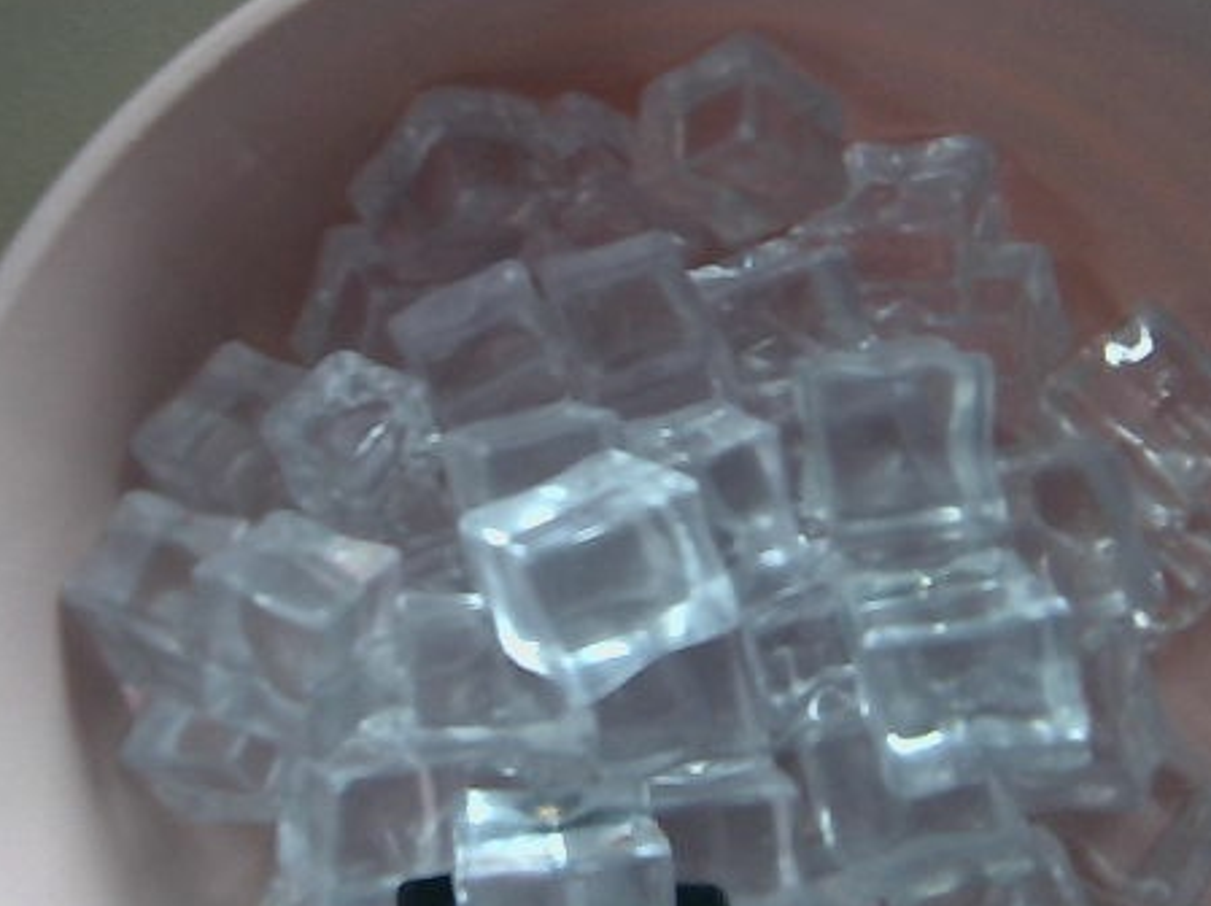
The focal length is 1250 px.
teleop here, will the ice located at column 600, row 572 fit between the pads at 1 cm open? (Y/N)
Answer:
N
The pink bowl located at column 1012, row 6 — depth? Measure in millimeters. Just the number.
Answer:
156
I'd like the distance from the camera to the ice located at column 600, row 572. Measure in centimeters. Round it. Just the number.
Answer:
15
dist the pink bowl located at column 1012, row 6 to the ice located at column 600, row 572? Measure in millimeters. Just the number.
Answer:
87
